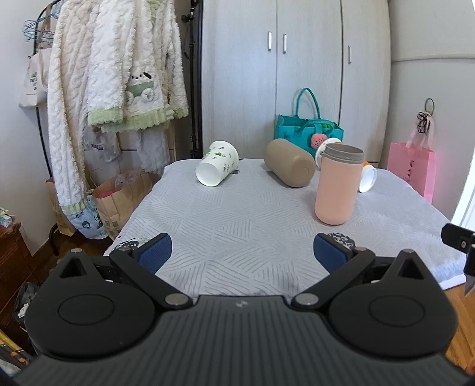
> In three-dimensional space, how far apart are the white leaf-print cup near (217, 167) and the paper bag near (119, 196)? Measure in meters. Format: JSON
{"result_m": 0.704}
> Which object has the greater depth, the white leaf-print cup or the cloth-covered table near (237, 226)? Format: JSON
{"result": "white leaf-print cup"}
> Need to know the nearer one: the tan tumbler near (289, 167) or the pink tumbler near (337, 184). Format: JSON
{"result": "pink tumbler"}
